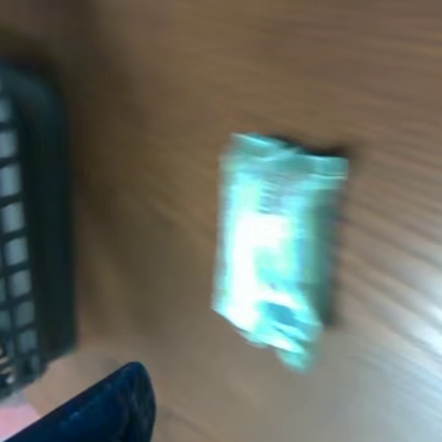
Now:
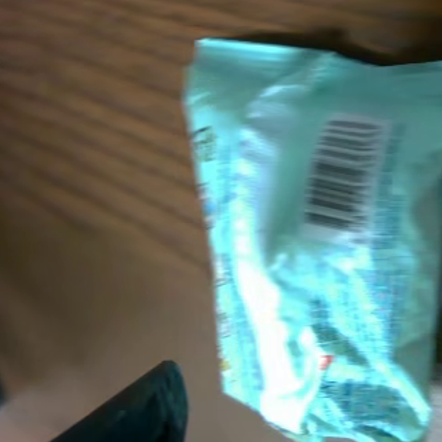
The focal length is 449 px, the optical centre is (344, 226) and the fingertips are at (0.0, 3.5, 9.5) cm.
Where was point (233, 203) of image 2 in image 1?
[236, 204]
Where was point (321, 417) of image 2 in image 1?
[262, 324]
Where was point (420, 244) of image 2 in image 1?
[307, 229]
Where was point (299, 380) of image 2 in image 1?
[252, 299]
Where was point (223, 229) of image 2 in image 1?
[228, 217]
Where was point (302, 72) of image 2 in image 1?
[274, 154]
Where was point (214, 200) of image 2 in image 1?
[230, 203]
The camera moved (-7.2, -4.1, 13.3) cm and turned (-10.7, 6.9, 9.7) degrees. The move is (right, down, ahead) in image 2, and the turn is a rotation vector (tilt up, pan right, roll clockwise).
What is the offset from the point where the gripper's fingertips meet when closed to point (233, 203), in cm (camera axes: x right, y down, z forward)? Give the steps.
In image 1: (236, 204)
Lens distortion: small
Without the rotation = (236, 204) rotated by (10.7, -6.9, -9.7) degrees = (164, 141)
Disparity in x = 164 − 233 = -69 px
Pixels from centre = 164 − 344 = -180 px
Depth = (focal length × move right − pixels from centre × move ahead) / disparity = (449 × (-7.2) − (-180) × 13.3) / (-69) = (-3232.8 − (-2394)) / (-69) = -838.8 / (-69) = 12.2 cm
Right of the camera = (x − centre x) × depth / focal length = (233 − 344) × 12.2 / 449 = -3.0 cm
Down from the camera = (y − centre y) × depth / focal length = (203 − 226) × 12.2 / 449 = -0.6 cm
From the fingertips = (right, down, depth) − fingertips = (-3.0, -0.6, 12.2) − (0.0, 3.5, 9.5) = (-3.0, -4.1, 2.7) cm
If I closed now, would that point be between the fingertips? no
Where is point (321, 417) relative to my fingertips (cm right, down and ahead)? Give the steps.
In image 1: (262, 324)
Lens distortion: small
Without the rotation = (262, 324) rotated by (10.7, -6.9, -9.7) degrees = (219, 257)
Disparity in y = 257 − 417 = -160 px
Pixels from centre = 257 − 226 = 31 px
Depth = (focal length × move down − pixels from centre × move ahead) / disparity = (449 × (-4.1) − 31 × 13.3) / (-160) = (-1840.9 − 412.3) / (-160) = -2253.2 / (-160) = 14.1 cm
Right of the camera = (x − centre x) × depth / focal length = (321 − 344) × 14.1 / 449 = -0.7 cm
Down from the camera = (y − centre y) × depth / focal length = (417 − 226) × 14.1 / 449 = 6.0 cm
From the fingertips = (right, down, depth) − fingertips = (-0.7, 6.0, 14.1) − (0.0, 3.5, 9.5) = (-0.7, 2.5, 4.6) cm
If I closed now, would that point be between the fingertips? no
